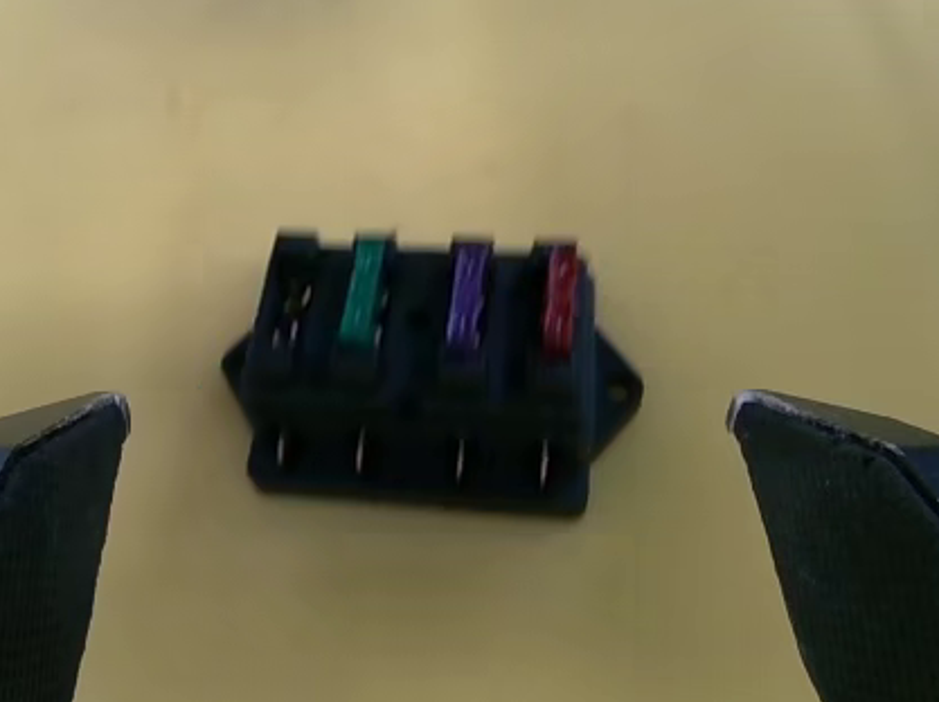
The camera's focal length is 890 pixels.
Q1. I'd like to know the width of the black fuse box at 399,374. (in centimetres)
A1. 4.6 cm.

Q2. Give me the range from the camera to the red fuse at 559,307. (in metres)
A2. 0.151 m.

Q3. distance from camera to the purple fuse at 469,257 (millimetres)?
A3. 159 mm.

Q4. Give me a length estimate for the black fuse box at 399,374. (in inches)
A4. 3.3 in.

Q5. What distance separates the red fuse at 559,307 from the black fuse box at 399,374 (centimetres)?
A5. 3.0 cm.

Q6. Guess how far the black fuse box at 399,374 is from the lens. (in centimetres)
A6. 15.6 cm.

